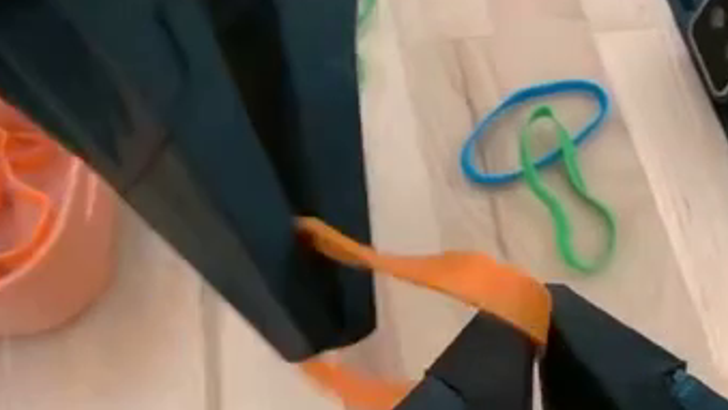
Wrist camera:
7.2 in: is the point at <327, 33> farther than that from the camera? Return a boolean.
false
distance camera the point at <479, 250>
10.8 in
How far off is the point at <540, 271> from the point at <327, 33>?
7.5 in
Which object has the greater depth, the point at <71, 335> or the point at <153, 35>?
the point at <71, 335>
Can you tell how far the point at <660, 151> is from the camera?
11.4 in
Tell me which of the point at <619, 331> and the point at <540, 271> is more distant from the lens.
the point at <540, 271>
